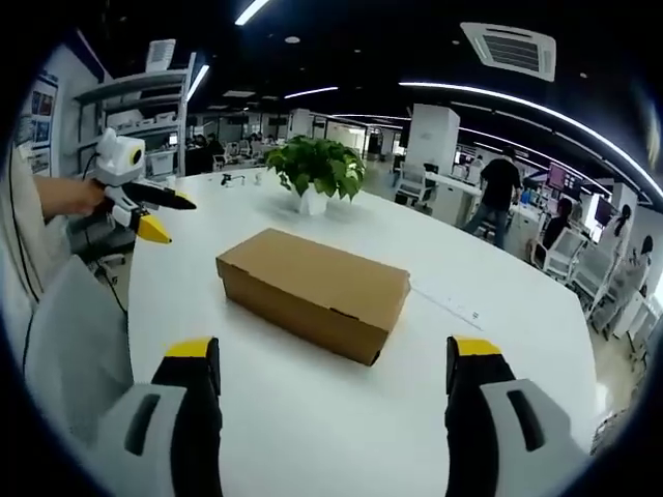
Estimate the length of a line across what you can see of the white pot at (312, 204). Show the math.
True size ≈ 12.7 cm
Edge pixels: (294, 201), (327, 197)
Size in pixels = sqrt((327 - 294)^2 + (201 - 197)^2) = 33 px
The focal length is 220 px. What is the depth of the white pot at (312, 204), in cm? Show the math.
Depth = focal length * true size / size in pixels = 220 * 12.7 / 33 = 84.7 cm
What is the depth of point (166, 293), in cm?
34.8
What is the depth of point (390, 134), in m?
5.528
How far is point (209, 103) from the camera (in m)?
4.908
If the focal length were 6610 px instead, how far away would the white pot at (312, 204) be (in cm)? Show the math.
Depth = focal length * true size / size in pixels = 6610 * 12.7 / 33 = 2543.8 cm
